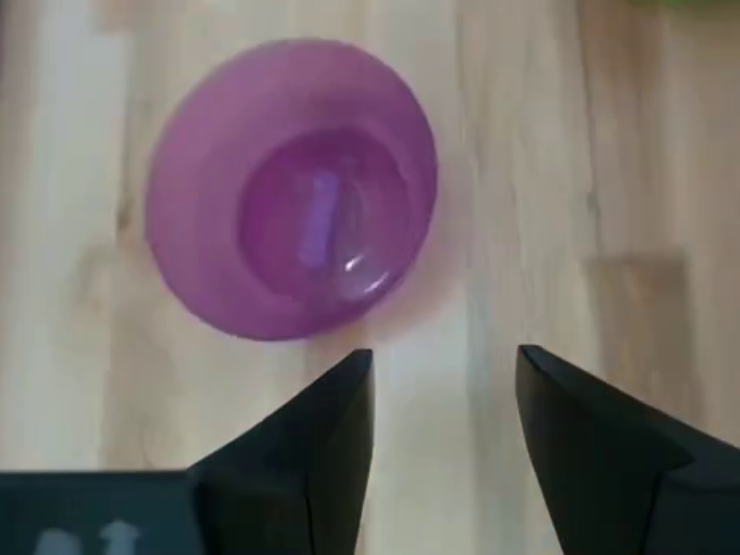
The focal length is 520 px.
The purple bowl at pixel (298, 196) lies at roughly 23.8 cm from the camera.
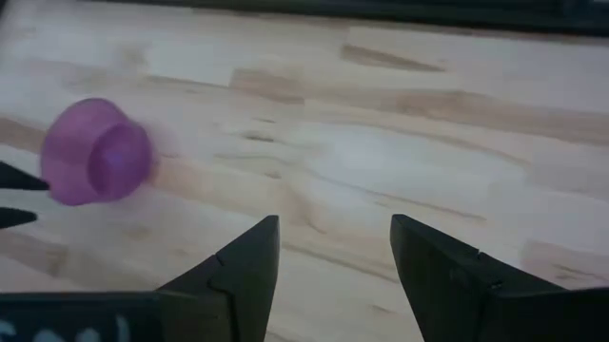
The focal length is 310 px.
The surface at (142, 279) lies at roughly 32.5 cm from the camera.
